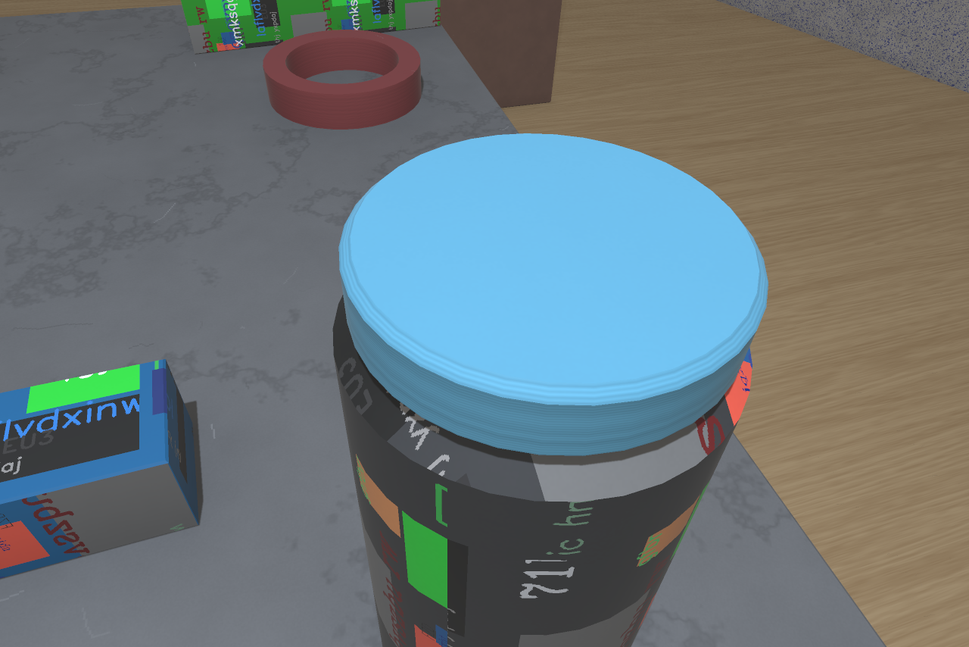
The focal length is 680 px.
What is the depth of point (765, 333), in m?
1.54
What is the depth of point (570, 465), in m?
0.10
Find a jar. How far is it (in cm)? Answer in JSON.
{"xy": [537, 383], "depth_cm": 8.7}
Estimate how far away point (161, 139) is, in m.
0.42
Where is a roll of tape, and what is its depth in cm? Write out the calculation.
Location: (347, 98)
Edges: (265, 81), (420, 77)
Size in the image = sqrt((420 - 265)**2 + (81 - 77)**2) = 155 px
True size ~ 10.0 cm
Depth = focal length * true size / size in the image = 680 * 10.0 / 155 = 43.9 cm
